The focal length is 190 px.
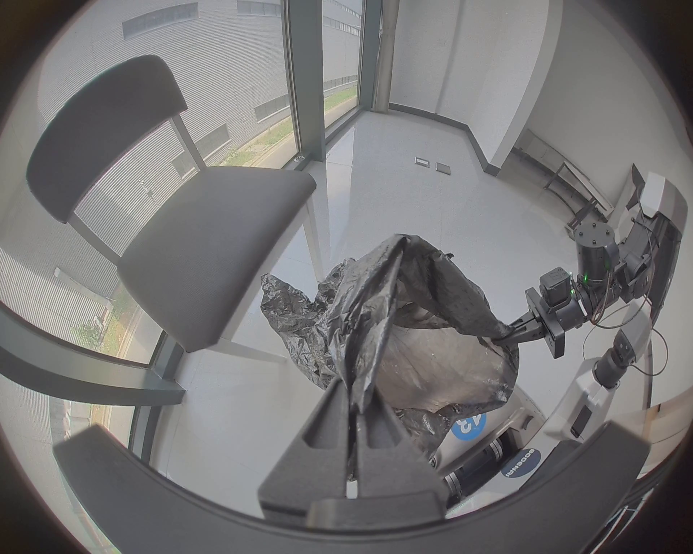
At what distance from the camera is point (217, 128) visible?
504mm

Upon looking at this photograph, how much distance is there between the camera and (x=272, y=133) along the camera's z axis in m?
0.805

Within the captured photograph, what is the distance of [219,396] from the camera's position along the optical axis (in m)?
0.506

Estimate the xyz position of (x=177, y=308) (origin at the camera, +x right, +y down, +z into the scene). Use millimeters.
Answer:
(-243, 44, 209)

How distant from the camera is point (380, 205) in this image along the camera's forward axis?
37.57 inches

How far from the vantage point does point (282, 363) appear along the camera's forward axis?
57.0cm

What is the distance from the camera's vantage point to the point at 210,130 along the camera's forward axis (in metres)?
0.480

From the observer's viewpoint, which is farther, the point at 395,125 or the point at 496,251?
the point at 395,125

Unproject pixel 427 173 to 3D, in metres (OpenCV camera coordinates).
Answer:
(0.570, -0.742, 1.154)

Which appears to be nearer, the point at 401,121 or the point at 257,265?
the point at 257,265

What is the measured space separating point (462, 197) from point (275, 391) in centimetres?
144.2

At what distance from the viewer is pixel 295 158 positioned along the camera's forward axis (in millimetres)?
1053

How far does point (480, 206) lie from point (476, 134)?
1353mm

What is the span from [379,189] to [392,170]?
0.268 metres

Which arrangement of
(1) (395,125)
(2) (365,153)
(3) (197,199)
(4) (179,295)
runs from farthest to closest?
(1) (395,125) → (2) (365,153) → (3) (197,199) → (4) (179,295)

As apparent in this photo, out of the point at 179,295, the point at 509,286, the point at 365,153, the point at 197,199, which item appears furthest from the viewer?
the point at 365,153

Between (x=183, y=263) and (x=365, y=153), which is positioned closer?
(x=183, y=263)

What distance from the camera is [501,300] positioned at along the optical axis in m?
0.716

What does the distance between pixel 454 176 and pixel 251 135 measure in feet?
4.399

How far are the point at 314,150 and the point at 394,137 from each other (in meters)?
0.848

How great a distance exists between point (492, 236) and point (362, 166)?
0.930 metres

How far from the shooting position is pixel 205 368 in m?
0.544

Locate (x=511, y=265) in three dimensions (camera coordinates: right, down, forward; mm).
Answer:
(904, -66, 812)
